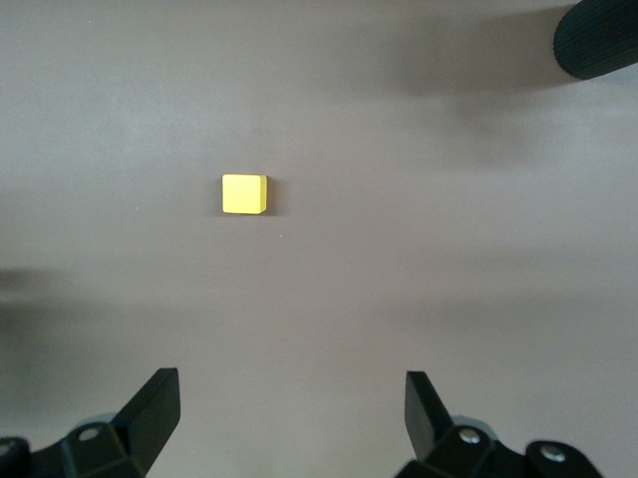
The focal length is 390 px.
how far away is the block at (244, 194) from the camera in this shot 19.6 inches
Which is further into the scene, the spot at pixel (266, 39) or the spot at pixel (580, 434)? the spot at pixel (580, 434)
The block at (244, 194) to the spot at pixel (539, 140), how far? 15.9 inches
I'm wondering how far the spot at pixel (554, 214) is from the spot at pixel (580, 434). 13.8 inches
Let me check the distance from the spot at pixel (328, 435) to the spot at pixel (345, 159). 16.9 inches
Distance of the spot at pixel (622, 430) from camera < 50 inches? yes
